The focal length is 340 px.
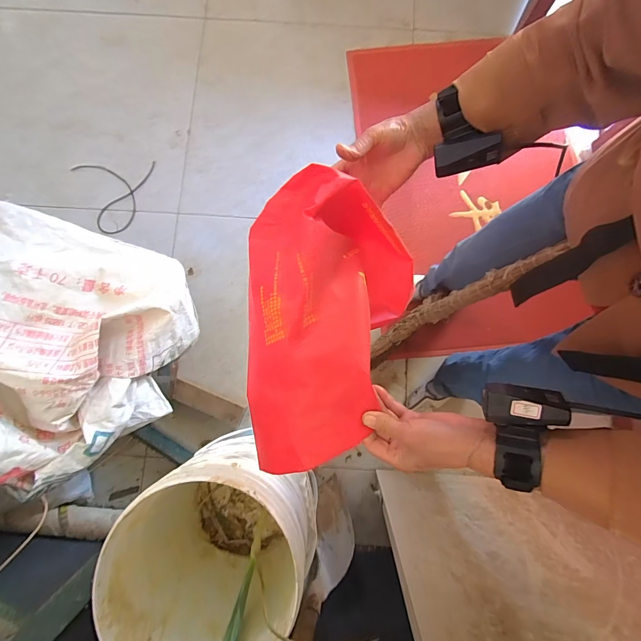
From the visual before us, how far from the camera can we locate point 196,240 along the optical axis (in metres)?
1.21

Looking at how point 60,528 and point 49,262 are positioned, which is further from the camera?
point 60,528

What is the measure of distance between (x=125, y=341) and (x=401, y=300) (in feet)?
1.82

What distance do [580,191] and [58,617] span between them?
977 millimetres

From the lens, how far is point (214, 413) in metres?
1.05

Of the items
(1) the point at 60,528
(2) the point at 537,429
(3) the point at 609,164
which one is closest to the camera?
(2) the point at 537,429

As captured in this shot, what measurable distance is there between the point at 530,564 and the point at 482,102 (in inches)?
34.84

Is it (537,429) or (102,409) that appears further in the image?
(102,409)

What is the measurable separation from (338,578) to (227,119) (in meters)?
1.49

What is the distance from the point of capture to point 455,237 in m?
1.26

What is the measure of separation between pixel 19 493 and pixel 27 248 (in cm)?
45.4

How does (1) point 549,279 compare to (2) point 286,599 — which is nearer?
(1) point 549,279

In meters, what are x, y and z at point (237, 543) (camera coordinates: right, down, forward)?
(-0.209, 0.559, 0.850)

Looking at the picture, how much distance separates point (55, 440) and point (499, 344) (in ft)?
3.99

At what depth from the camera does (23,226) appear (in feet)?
2.12

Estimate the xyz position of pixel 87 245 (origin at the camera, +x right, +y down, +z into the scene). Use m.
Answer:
(-0.471, -0.151, 0.687)

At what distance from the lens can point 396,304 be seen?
0.49 meters

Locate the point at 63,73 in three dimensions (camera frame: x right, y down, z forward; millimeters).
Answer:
(-1082, -1037, 1426)

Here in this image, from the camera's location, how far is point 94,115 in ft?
4.40

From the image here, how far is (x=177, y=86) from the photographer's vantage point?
138.4cm

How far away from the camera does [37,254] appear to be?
0.64 meters

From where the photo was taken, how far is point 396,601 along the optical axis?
0.85 m

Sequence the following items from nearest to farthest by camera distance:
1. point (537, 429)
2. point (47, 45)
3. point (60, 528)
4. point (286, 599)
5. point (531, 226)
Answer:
point (537, 429) < point (531, 226) < point (286, 599) < point (60, 528) < point (47, 45)
